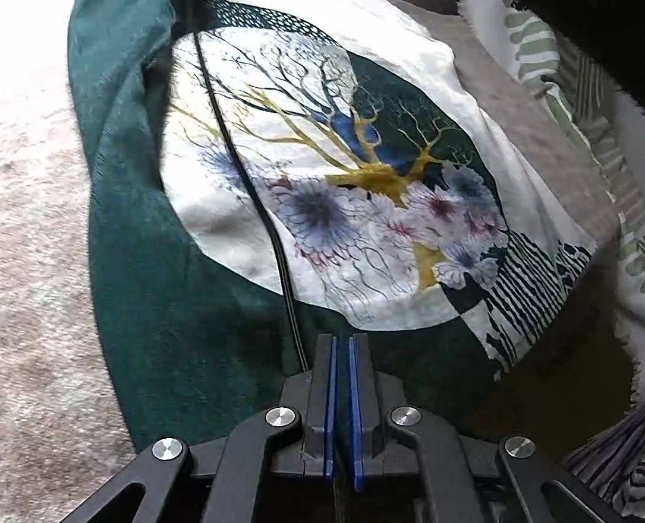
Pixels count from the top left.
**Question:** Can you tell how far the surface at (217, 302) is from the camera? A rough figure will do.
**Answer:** 13 centimeters.

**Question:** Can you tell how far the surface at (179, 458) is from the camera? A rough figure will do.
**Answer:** 6 centimeters.

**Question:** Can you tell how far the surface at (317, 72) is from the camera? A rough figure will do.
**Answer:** 25 centimeters.

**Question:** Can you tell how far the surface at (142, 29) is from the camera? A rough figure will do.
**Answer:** 18 centimeters.

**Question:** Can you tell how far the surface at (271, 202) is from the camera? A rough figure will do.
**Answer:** 17 centimeters.

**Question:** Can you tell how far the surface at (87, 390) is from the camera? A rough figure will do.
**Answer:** 10 centimeters.

